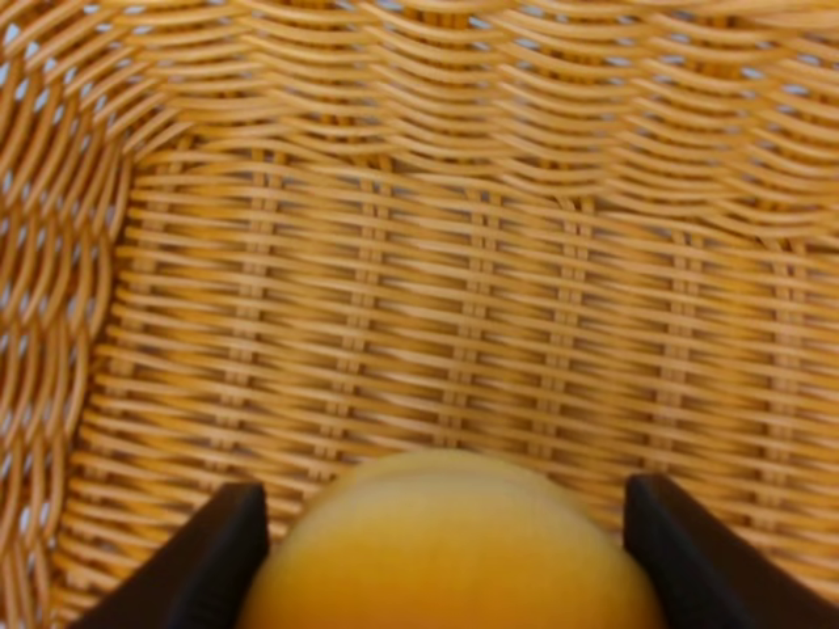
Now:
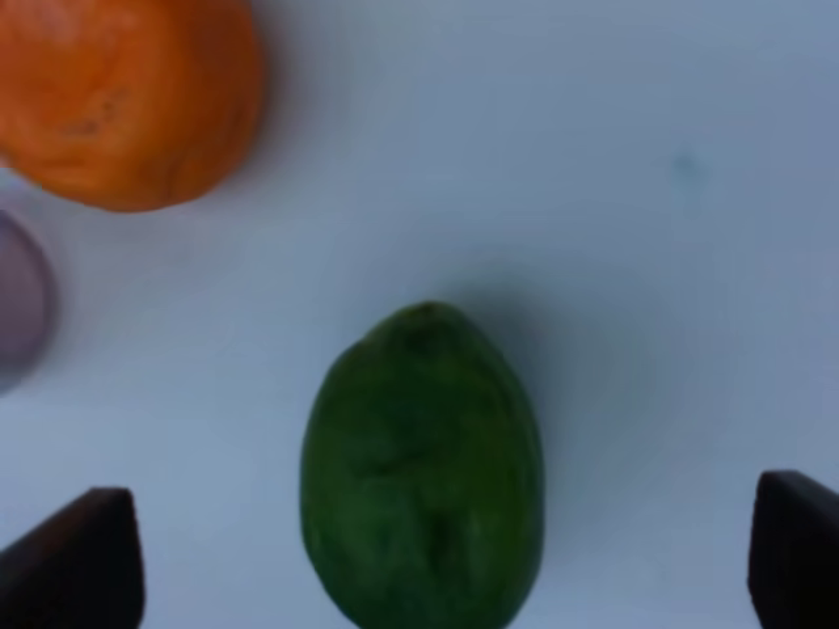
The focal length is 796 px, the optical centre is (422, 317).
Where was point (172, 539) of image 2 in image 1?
out of view
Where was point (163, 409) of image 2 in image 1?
out of view
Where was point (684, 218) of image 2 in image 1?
out of view
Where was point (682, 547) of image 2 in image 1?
out of view
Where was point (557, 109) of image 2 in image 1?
out of view
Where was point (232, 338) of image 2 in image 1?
out of view
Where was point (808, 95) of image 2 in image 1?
out of view
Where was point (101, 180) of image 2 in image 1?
out of view
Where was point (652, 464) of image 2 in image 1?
out of view
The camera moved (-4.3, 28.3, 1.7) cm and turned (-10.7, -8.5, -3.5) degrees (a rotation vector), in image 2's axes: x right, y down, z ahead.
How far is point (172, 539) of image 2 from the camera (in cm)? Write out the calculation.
In image 1: out of view, so can't triangulate
Depth by eye ≈ 25.8 cm
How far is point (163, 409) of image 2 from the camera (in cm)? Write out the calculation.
In image 1: out of view, so can't triangulate
Depth by eye ≈ 25.2 cm
